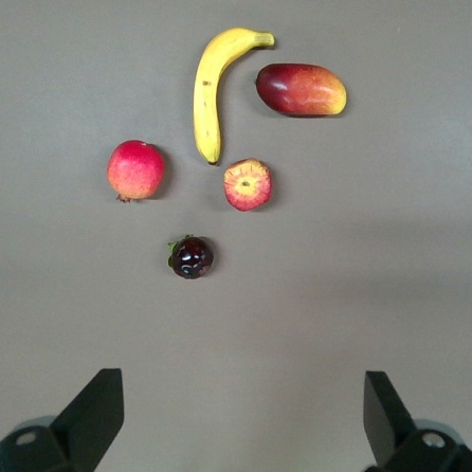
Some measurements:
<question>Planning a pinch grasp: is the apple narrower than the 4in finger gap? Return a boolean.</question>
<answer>true</answer>
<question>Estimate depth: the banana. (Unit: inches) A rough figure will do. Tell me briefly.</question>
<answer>The banana is at a depth of 22in.</answer>
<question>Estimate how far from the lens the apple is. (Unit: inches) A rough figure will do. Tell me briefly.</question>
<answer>From the lens, the apple is about 21in away.</answer>
